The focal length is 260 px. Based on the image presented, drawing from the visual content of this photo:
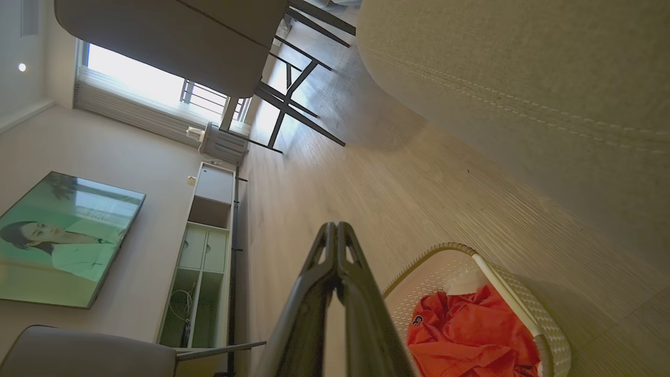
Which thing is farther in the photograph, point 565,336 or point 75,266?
point 75,266

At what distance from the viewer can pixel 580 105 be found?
0.149 m

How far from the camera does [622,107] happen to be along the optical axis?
12.9 centimetres

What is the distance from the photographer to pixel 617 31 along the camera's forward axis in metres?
0.122

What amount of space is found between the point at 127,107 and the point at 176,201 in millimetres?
1787

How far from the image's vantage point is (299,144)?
1.714m

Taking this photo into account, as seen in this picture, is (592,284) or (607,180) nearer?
(607,180)

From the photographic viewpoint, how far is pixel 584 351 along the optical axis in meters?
0.339

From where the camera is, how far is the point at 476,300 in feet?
1.397

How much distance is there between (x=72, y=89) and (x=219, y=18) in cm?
394.6

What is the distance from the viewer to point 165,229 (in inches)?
97.31

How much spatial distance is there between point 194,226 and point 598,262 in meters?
2.291

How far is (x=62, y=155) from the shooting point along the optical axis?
260.6cm

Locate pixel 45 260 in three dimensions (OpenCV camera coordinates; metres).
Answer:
(-1.990, 0.500, 1.691)

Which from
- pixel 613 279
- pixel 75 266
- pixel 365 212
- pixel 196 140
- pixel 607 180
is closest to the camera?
pixel 607 180

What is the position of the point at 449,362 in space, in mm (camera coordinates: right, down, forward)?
(186, 282, 412)

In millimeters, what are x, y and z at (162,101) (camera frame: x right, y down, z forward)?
(-2477, -1239, 3679)

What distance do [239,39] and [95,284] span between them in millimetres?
1992

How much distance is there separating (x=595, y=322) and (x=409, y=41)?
44.8 centimetres

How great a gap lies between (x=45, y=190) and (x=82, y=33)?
236.8 centimetres

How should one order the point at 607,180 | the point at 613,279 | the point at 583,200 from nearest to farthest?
the point at 607,180 → the point at 583,200 → the point at 613,279

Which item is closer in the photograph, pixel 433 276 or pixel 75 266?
pixel 433 276

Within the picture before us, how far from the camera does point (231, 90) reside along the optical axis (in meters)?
0.923
